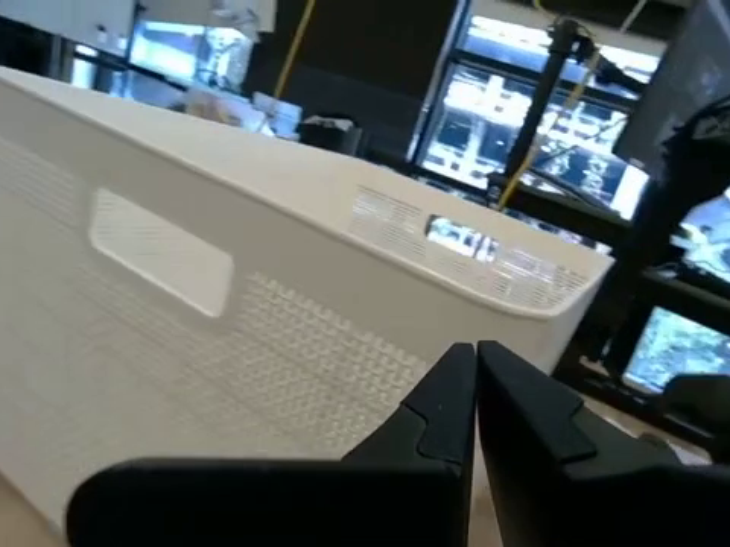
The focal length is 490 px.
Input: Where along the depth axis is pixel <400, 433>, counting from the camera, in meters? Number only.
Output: 0.07
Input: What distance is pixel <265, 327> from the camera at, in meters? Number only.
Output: 0.16
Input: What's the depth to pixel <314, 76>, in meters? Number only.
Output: 3.02
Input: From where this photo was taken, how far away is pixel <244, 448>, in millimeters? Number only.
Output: 172
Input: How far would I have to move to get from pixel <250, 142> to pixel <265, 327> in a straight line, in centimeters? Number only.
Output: 24
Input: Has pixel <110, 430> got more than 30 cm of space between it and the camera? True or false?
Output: false
